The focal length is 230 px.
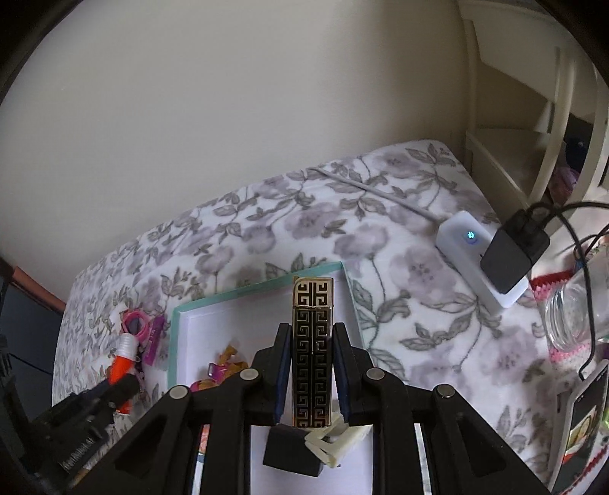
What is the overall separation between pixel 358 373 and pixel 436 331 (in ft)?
0.52

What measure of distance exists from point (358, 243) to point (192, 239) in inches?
11.45

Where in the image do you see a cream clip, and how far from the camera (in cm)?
(335,441), 14.0 cm

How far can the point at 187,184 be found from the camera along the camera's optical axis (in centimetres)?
40.1

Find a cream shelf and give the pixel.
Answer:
(510, 160)

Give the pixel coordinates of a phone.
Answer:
(582, 419)

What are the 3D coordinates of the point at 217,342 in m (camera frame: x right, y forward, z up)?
(-0.112, 0.263, -0.091)

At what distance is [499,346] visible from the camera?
0.17 meters

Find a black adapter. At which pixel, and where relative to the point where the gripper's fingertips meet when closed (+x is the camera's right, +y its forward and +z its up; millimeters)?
(483, 263), offset (162, 45, 41)

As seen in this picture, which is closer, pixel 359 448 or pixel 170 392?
pixel 170 392

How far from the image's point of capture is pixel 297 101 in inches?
11.91

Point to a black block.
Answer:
(292, 451)

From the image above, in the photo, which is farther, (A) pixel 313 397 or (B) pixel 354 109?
(B) pixel 354 109

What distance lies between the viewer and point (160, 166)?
0.36 meters

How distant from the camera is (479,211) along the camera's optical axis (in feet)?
0.79

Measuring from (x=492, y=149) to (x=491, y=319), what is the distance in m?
0.30

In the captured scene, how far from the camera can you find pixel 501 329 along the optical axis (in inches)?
6.75

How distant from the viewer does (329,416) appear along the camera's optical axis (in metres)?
0.11

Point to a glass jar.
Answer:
(574,316)

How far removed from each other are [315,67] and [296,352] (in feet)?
1.23

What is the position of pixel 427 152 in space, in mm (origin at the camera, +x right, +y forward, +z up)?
(195, 316, 189)

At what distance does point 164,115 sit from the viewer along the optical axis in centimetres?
28.4

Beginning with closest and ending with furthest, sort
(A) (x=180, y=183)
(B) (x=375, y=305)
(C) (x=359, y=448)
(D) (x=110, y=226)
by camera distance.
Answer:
(C) (x=359, y=448) → (B) (x=375, y=305) → (A) (x=180, y=183) → (D) (x=110, y=226)
